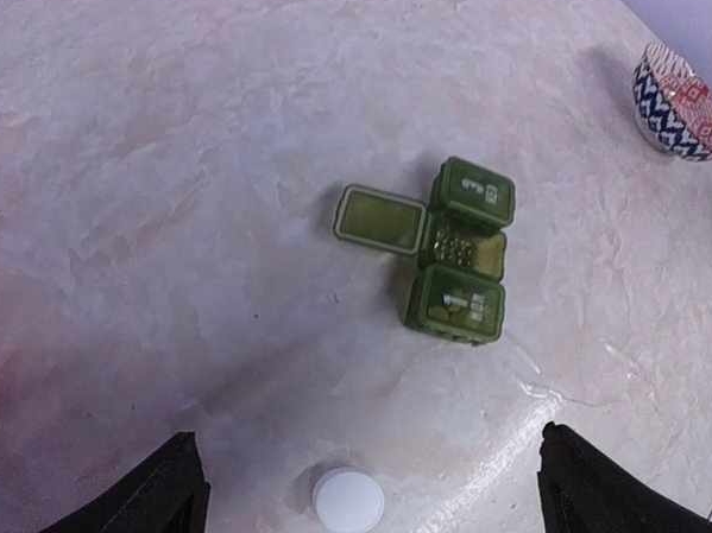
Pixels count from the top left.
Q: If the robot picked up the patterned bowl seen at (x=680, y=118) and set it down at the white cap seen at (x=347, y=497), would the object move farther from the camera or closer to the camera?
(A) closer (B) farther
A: A
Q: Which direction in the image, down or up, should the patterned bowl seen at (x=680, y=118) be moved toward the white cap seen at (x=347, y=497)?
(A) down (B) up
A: A
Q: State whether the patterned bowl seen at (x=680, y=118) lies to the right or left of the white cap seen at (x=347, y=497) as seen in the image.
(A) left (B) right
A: B
